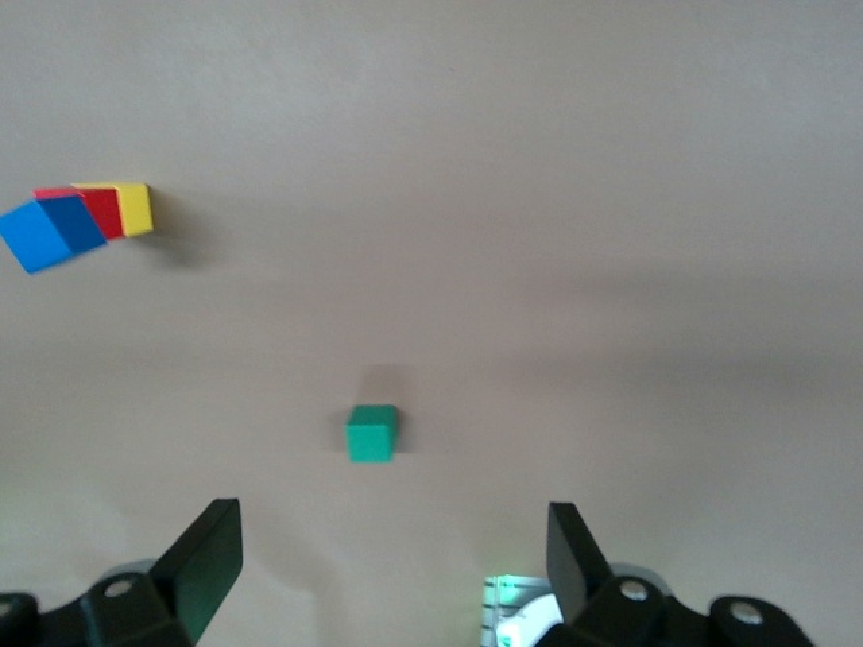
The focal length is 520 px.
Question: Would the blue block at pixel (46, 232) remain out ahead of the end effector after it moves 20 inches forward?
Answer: No

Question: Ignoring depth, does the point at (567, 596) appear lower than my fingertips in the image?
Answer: Yes

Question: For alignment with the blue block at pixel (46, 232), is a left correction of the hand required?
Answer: Yes

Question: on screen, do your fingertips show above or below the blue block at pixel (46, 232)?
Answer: Below

